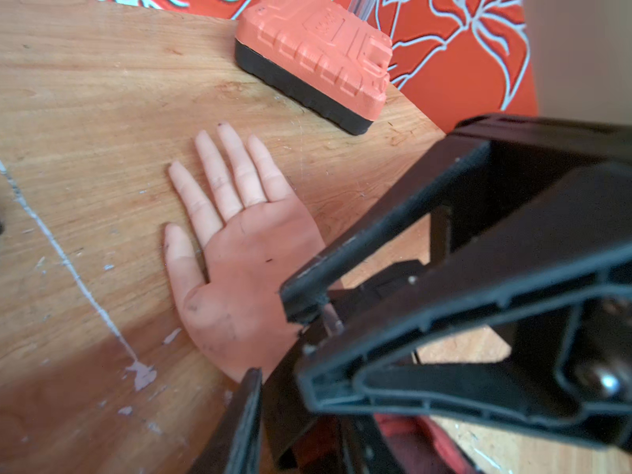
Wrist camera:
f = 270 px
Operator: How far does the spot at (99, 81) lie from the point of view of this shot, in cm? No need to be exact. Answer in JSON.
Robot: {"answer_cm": 21}
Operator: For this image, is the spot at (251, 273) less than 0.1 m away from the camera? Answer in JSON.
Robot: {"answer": false}
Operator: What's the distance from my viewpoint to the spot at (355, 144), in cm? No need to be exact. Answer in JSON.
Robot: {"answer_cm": 35}
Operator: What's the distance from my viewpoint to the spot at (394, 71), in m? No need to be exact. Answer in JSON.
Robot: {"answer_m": 0.60}
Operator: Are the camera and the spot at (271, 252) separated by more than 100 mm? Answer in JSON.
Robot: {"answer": true}
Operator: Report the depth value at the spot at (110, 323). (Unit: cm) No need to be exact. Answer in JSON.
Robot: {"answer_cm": 13}
